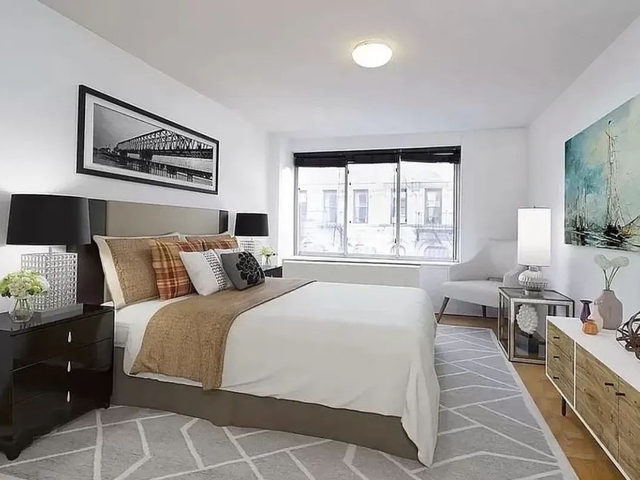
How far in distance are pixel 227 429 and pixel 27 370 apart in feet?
3.42

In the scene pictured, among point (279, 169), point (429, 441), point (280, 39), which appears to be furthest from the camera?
point (279, 169)

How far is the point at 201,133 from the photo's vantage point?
4.35m

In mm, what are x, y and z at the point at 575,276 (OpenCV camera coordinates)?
(2151, 307, 3622)

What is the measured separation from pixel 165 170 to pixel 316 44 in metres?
1.72

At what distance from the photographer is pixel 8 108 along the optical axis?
2.50m

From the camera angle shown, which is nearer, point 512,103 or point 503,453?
point 503,453

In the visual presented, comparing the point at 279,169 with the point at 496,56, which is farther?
the point at 279,169

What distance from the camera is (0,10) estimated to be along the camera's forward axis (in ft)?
8.01

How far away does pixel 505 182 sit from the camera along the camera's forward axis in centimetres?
556

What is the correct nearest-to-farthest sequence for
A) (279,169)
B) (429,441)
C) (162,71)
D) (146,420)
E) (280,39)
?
(429,441) < (146,420) < (280,39) < (162,71) < (279,169)

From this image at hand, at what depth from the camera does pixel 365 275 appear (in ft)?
18.8

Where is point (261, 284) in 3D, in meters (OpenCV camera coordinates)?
(-0.48, 0.37, 3.62)

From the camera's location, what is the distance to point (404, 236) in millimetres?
6117

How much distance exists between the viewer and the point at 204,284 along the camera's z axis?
3.22 meters

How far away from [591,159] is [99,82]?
362cm

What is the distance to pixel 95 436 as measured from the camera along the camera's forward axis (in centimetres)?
235

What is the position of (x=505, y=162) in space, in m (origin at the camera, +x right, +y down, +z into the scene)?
(2.38, -0.99, 5.53)

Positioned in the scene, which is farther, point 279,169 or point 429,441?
point 279,169

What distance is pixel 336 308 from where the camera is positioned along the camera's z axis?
2717 mm

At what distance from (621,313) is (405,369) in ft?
4.72

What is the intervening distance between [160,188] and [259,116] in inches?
69.3

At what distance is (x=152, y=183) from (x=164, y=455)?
2261 mm
